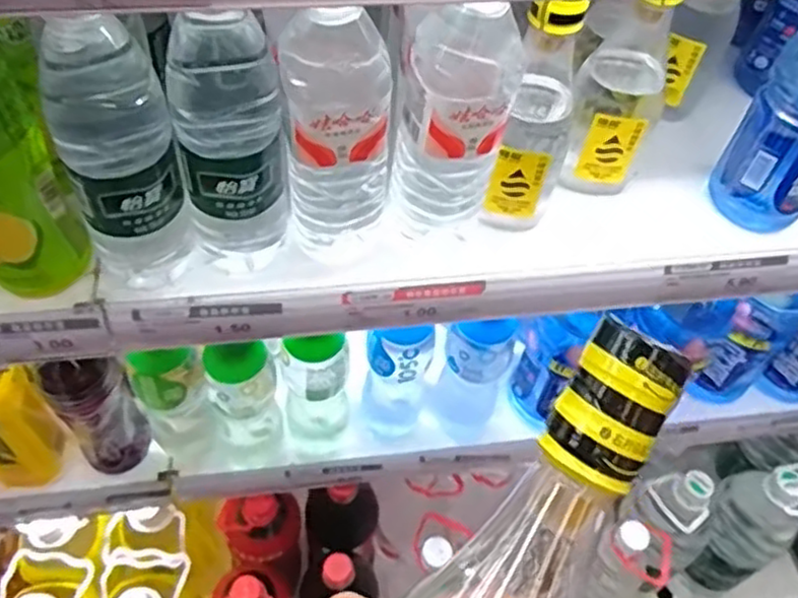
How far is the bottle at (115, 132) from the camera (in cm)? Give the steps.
Endpoints: (87, 14), (144, 287)
True size ≈ 17.0 cm
Apparent size = √((144 − 87)² + (287 − 14)²) = 279 px
Focal length ≈ 710 px
Depth = focal length × true size ÷ apparent size = 710 × 17.0 ÷ 279 = 43.3 cm
